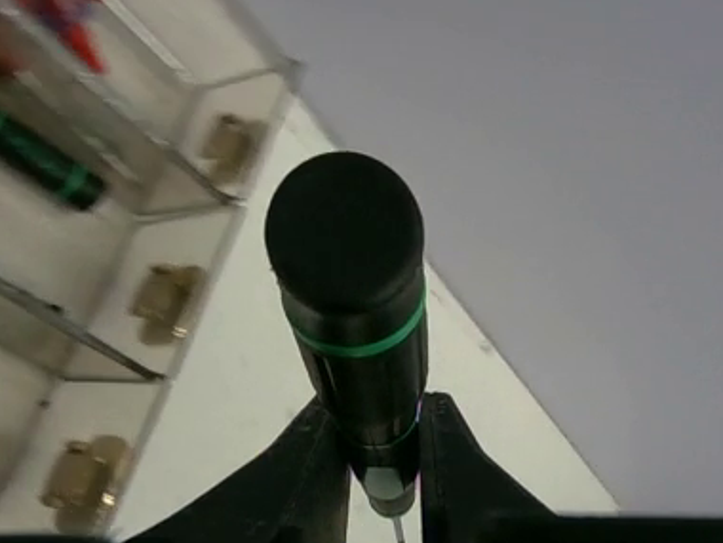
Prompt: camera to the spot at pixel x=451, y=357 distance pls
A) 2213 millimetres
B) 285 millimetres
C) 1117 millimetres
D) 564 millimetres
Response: D

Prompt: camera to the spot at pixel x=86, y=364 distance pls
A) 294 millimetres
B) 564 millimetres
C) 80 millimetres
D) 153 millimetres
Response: A

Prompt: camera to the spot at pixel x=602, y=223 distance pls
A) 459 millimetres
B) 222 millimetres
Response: A

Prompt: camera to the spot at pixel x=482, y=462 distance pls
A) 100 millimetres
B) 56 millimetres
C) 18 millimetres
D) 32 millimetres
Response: A

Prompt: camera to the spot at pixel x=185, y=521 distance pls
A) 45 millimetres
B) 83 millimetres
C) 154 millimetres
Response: B

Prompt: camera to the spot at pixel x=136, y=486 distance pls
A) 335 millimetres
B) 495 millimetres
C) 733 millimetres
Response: A

